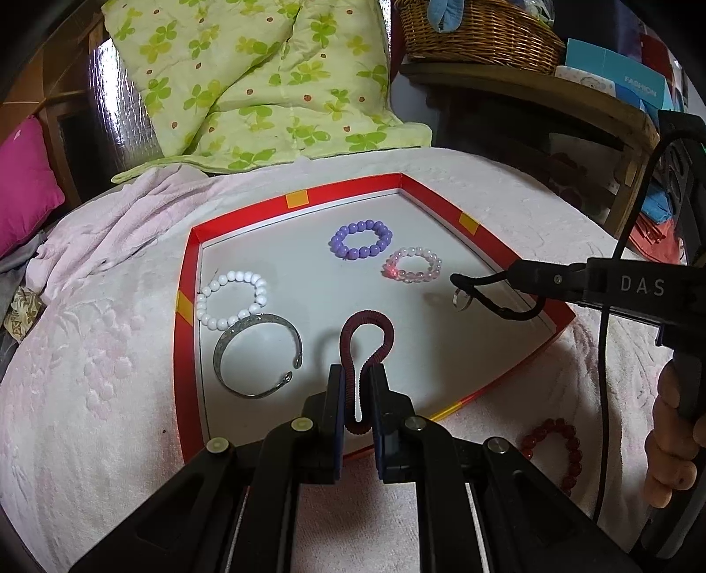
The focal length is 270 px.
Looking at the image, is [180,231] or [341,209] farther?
[180,231]

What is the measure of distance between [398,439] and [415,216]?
0.260 m

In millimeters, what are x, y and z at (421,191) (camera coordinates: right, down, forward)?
(80, -130, 291)

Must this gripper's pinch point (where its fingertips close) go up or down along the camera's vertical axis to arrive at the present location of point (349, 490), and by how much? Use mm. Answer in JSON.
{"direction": "down", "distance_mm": 63}

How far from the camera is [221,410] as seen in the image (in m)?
0.143

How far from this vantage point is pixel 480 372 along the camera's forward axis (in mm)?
156

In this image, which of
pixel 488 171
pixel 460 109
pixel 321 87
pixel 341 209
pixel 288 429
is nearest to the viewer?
pixel 288 429

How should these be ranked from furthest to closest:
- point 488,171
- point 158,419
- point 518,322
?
point 488,171 → point 518,322 → point 158,419

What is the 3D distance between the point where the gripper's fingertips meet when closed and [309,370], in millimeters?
42

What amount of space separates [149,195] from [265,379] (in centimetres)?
39.4

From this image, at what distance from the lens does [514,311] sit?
17.3 centimetres

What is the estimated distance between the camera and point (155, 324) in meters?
0.199

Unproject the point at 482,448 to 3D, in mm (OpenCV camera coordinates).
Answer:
(37, 41, 62)

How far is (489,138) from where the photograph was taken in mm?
742

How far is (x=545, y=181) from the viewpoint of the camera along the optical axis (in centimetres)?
61.8

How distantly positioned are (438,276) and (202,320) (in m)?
0.193

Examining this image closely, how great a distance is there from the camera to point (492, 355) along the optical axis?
16.3 centimetres

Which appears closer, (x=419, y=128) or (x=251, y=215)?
(x=251, y=215)

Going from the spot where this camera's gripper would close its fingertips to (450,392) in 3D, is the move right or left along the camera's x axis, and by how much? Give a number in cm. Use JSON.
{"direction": "right", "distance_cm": 5.9}

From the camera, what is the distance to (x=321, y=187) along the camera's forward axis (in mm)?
291

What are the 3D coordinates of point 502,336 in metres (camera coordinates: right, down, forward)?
(0.109, 0.025, 0.174)

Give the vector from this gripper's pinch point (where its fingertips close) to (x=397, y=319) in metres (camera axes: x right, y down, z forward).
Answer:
(0.032, -0.023, 0.057)

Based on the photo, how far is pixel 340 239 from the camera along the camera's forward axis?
0.808 ft

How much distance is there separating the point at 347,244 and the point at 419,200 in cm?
11.8

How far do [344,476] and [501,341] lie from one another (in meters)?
0.137

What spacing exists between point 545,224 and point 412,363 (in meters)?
0.316

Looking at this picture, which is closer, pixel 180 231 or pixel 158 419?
pixel 158 419
